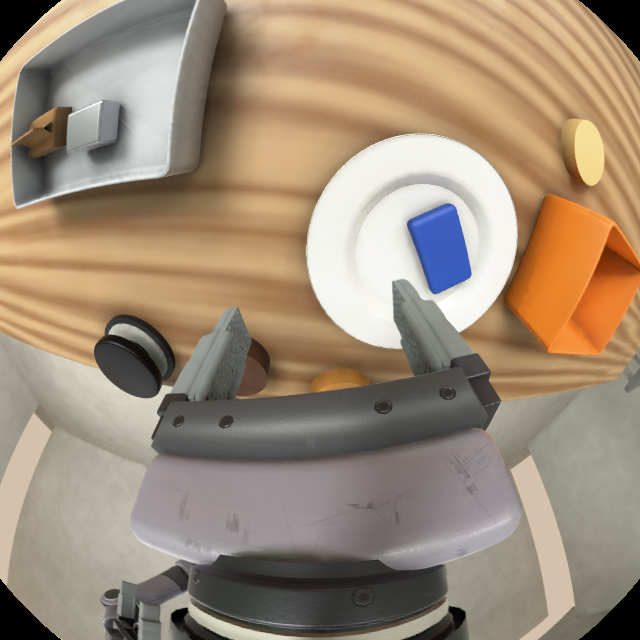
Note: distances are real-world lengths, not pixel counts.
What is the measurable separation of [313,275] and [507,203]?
184 millimetres

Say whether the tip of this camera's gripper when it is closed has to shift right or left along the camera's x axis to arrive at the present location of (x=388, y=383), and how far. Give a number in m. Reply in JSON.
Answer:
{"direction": "right", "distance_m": 0.021}

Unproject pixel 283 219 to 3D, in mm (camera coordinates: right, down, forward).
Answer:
(-29, -80, 184)

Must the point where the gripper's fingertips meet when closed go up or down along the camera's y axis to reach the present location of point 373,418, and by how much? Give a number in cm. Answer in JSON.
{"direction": "down", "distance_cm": 2.9}

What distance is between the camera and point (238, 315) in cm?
14.7

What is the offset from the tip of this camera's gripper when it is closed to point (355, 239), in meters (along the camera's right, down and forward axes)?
(0.030, -0.059, 0.036)

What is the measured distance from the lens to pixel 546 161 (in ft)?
0.45

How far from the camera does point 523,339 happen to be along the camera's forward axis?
0.28 meters

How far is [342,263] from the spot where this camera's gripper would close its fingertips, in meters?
0.06

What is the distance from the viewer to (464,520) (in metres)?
0.03

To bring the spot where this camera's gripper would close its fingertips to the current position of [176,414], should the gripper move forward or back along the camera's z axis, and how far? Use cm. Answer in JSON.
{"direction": "back", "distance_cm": 8.7}

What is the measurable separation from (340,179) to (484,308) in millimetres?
191

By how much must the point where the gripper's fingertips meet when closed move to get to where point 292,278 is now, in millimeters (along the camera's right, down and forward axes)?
(-22, -32, 62)

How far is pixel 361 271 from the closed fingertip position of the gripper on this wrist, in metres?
0.08

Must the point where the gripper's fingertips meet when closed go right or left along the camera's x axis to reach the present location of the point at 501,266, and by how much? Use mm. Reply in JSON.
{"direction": "right", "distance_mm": 178}

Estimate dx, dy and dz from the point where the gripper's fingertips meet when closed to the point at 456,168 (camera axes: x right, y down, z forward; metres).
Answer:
(0.106, -0.111, -0.009)

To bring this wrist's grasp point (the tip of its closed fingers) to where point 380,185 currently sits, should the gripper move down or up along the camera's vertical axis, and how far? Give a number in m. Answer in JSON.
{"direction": "up", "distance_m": 0.092}

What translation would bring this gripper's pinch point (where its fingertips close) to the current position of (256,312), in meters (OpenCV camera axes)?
(-0.060, -0.003, 0.082)

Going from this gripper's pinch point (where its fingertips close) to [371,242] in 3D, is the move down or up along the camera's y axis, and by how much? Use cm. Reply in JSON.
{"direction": "up", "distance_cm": 5.9}

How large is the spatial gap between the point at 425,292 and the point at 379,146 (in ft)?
0.46
